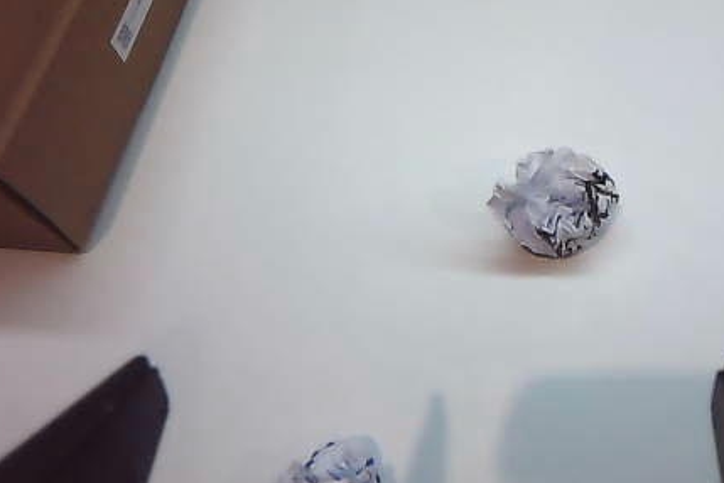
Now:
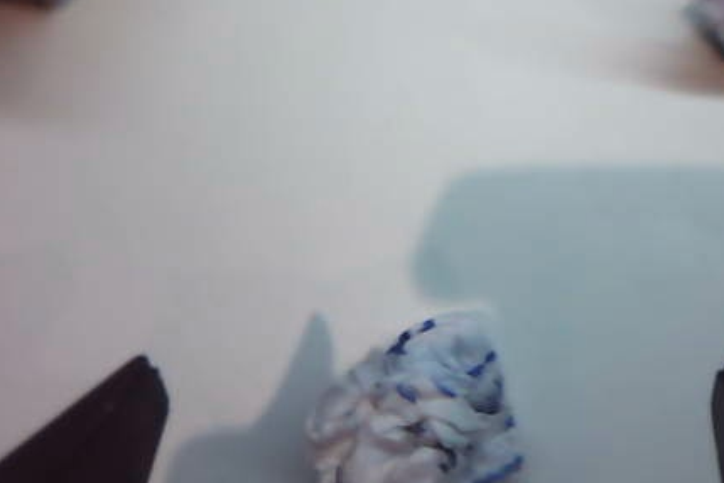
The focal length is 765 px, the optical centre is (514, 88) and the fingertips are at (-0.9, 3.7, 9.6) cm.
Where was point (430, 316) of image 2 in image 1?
[331, 439]
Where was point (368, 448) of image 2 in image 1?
out of view
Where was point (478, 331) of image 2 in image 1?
[362, 444]
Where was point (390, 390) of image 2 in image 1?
[301, 480]
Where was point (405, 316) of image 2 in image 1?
[316, 442]
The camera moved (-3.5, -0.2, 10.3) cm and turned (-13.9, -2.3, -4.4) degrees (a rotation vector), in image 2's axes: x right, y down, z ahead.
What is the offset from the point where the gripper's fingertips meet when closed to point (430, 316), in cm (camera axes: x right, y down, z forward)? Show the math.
Same point in image 1: (331, 439)
Lens distortion: small
Without the rotation = (331, 439) rotated by (13.9, 2.3, 4.4) degrees = (358, 219)
Parallax in y = 219 - 316 = -97 px
Pixels from centre = 219 - 88 = 131 px
Depth = (focal length * move down - pixels from centre * move ahead) / parallax = (765 * (-0.2) - 131 * 10.3) / (-97) = (-153 - 1349.3) / (-97) = -1502.3 / (-97) = 15.5 cm
Right of the camera = (x - centre x) * depth / focal length = (430 - 514) * 15.5 / 765 = -1.7 cm
Down from the camera = (y - centre y) * depth / focal length = (316 - 88) * 15.5 / 765 = 4.6 cm
From the fingertips = (right, down, depth) - fingertips = (-1.7, 4.6, 15.5) - (-0.9, 3.7, 9.6) = (-0.8, 0.9, 5.9) cm
Would closing now pinch that exact spot? no
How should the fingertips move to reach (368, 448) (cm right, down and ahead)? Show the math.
Same point in image 1: out of view, so can't triangulate
Depth: about 13.0 cm
Right of the camera = (x - centre x) * depth / focal length = (368 - 514) * 13.0 / 765 = -2.5 cm
Down from the camera = (y - centre y) * depth / focal length = (448 - 88) * 13.0 / 765 = 6.1 cm
From the fingertips = (right, down, depth) - fingertips = (-2.5, 6.1, 13.0) - (-0.9, 3.7, 9.6) = (-1.6, 2.4, 3.4) cm
Would closing now pinch that exact spot? no
